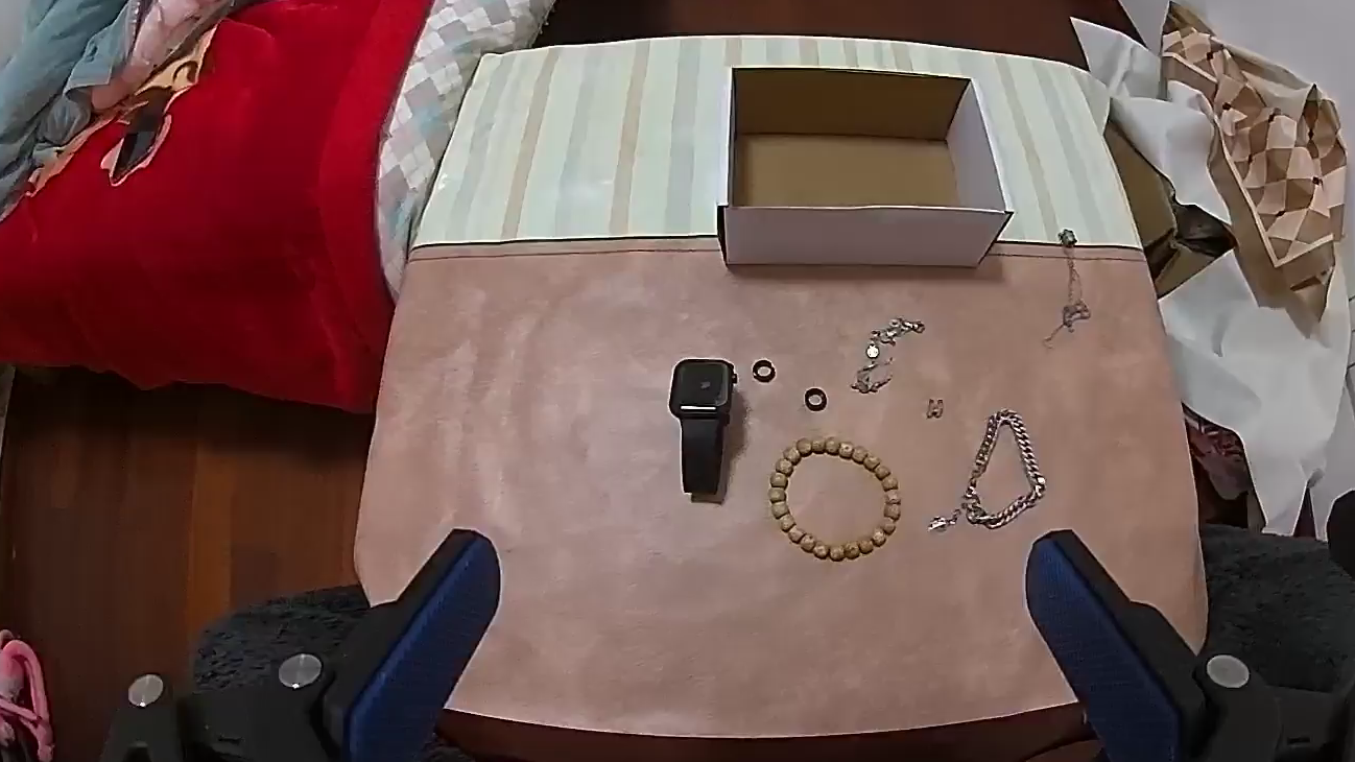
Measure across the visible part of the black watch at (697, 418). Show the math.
Real size ≈ 7.6 cm
Edges: (686, 492), (706, 360)
Apparent size = sqrt((706 - 686)^2 + (492 - 360)^2) = 134 px
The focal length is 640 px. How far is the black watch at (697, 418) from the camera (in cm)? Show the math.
Depth = focal length * real size / apparent size = 640 * 7.6 / 134 = 36.3 cm
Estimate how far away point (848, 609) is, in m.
0.35
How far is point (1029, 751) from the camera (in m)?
0.32
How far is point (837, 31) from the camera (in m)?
1.16
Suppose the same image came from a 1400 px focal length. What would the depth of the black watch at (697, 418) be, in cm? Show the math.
Depth = focal length * real size / apparent size = 1400 * 7.6 / 134 = 79.4 cm
